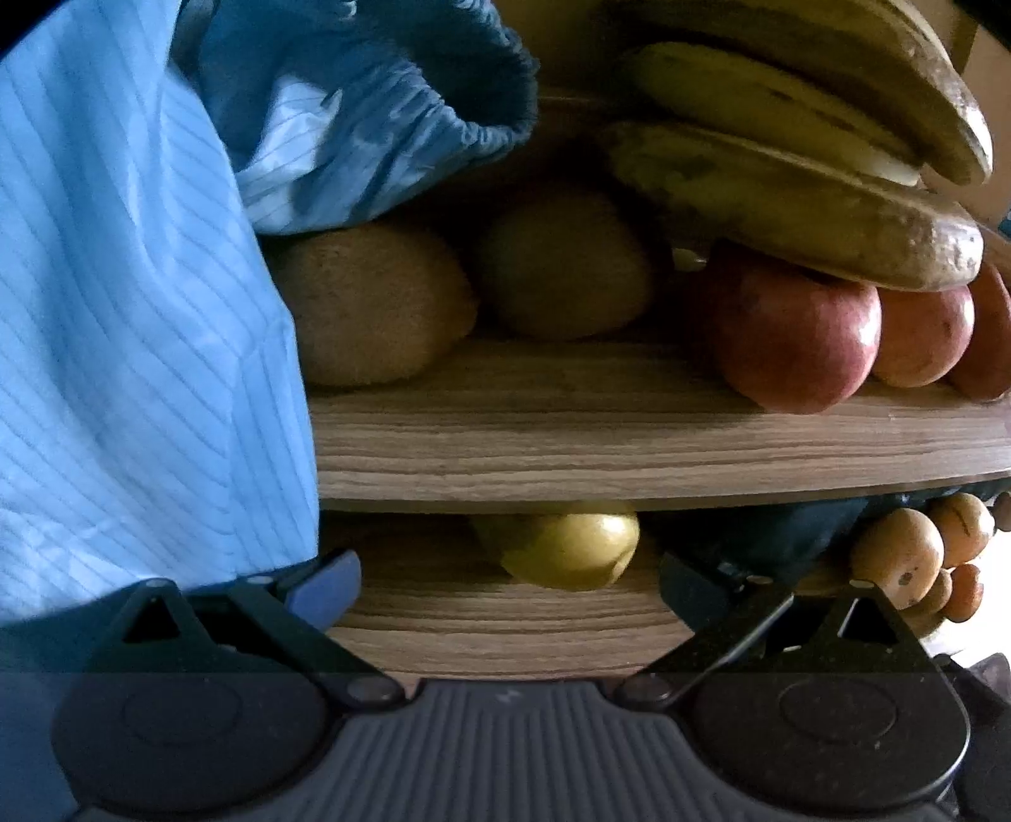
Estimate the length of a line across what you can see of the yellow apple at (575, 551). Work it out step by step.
Physical size ≈ 5.0 cm
Opposite edges: (490, 553), (633, 551)
Apparent size = √((633 − 490)² + (553 − 551)²) = 143 px
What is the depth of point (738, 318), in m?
0.115
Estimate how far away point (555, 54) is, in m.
0.112
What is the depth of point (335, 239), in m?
0.113
